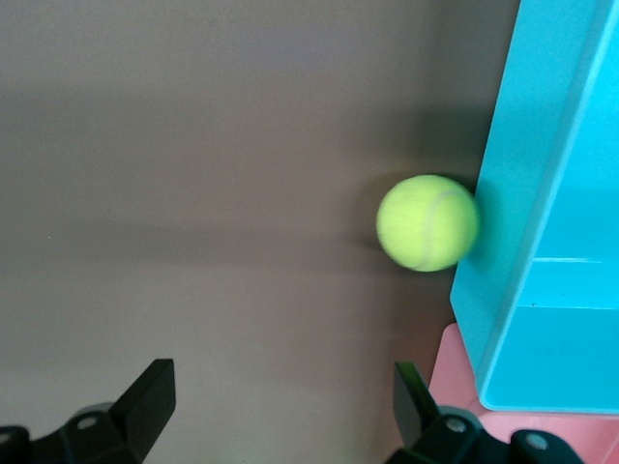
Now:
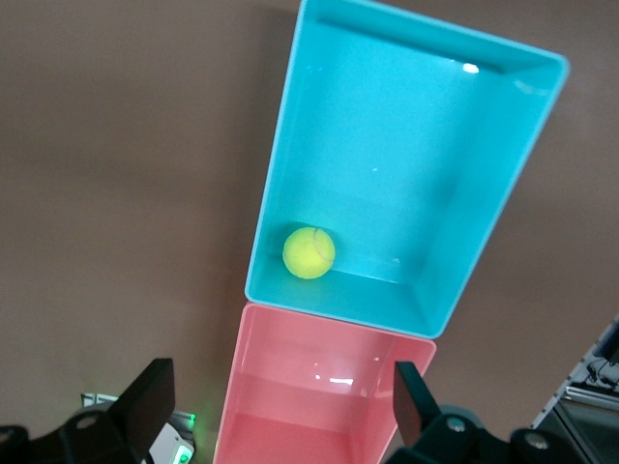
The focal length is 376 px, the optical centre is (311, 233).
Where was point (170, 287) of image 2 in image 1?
[309, 377]
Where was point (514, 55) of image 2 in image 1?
out of view
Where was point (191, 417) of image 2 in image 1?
out of view
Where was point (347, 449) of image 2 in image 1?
out of view
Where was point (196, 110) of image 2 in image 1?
[324, 113]
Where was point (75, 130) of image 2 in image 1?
[136, 191]
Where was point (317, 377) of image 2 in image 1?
hidden
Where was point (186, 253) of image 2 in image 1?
[327, 330]
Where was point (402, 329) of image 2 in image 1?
out of view
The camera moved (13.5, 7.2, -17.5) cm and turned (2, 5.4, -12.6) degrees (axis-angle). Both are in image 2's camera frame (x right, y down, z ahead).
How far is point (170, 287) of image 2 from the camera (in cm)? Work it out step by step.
In image 1: (309, 377)
Lens distortion: small
Corrected for the turn = (309, 377) rotated by (-2, -5.4, 12.6) degrees = (240, 386)
Parallax in y = 386 − 287 = 99 px
Pixels from centre = 386 − 233 = 153 px
Depth = (focal length × move down − pixels from centre × move ahead) / parallax = (376 × 7.2 − 153 × (-17.5)) / 99 = (2707.2 − (-2677.5)) / 99 = 5384.7 / 99 = 54.4 cm
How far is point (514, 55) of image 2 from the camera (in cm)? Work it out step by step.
In image 1: out of view, so can't triangulate
Depth by eye ≈ 31.7 cm
